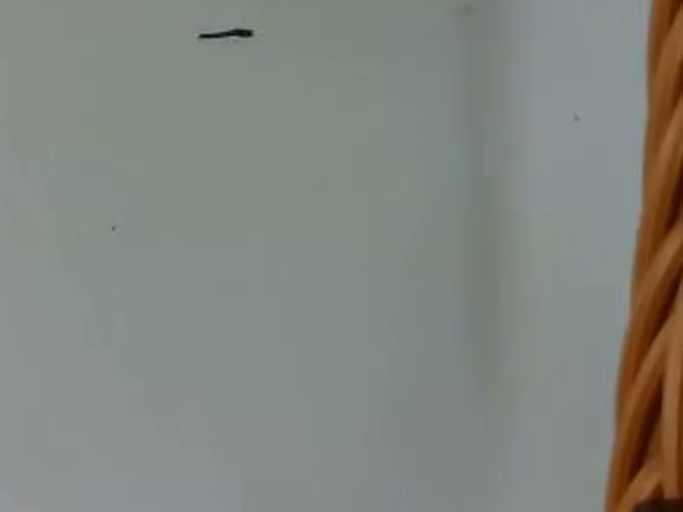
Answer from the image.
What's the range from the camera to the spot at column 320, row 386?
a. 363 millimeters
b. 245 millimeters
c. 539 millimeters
a. 363 millimeters

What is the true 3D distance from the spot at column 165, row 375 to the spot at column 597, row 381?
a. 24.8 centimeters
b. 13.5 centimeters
b. 13.5 centimeters

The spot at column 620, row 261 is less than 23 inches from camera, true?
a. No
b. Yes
b. Yes

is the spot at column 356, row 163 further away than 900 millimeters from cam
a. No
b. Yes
a. No

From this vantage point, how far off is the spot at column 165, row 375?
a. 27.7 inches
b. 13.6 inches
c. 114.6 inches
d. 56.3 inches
b. 13.6 inches

